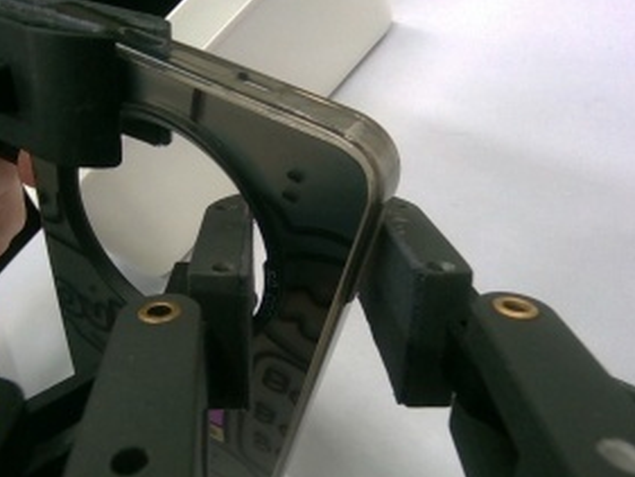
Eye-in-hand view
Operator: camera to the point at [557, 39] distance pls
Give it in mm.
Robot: 290 millimeters
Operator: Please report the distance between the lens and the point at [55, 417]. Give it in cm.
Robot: 6.6 centimeters
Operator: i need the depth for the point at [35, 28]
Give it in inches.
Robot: 3.0 inches
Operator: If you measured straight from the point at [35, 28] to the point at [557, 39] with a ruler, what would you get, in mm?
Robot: 291 millimeters
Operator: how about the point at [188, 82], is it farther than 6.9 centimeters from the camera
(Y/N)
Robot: Y
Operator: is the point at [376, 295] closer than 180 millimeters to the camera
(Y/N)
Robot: Y
